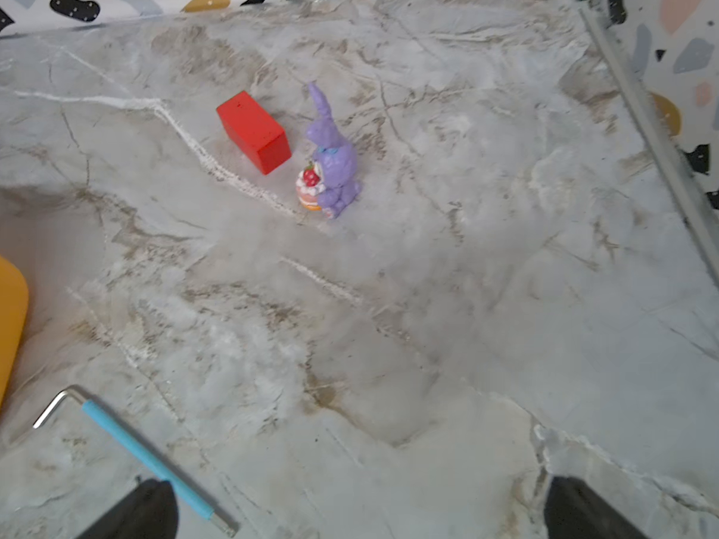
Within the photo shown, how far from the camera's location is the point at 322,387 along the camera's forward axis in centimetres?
25.7

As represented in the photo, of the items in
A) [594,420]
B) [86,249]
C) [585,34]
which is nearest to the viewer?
[594,420]

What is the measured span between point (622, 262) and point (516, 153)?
10.9 centimetres

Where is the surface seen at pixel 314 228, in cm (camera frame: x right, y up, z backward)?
(-3.4, 2.9, -30.5)

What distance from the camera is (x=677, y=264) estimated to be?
27.7 cm

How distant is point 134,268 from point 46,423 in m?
0.106

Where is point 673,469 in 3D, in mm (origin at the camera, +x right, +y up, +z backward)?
(180, -107, -228)

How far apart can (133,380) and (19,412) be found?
2.86 inches

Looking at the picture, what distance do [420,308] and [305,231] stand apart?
0.333 ft

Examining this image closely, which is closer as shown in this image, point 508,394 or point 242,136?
point 508,394

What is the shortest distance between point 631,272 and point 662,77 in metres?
0.222

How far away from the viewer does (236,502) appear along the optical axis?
234 mm

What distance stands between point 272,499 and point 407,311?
0.444 ft

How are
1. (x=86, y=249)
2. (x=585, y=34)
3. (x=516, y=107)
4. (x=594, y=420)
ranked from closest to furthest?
(x=594, y=420), (x=86, y=249), (x=516, y=107), (x=585, y=34)

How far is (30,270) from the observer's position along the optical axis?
0.303 m

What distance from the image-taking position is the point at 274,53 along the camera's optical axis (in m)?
0.384

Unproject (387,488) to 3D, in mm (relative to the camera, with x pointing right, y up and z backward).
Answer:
(16, -118, -232)

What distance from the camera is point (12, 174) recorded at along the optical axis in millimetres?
342

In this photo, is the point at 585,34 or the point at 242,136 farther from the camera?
the point at 585,34

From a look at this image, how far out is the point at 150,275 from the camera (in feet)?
0.971

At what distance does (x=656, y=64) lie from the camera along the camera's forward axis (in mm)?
384

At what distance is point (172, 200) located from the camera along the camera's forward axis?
0.322m

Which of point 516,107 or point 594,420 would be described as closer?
point 594,420
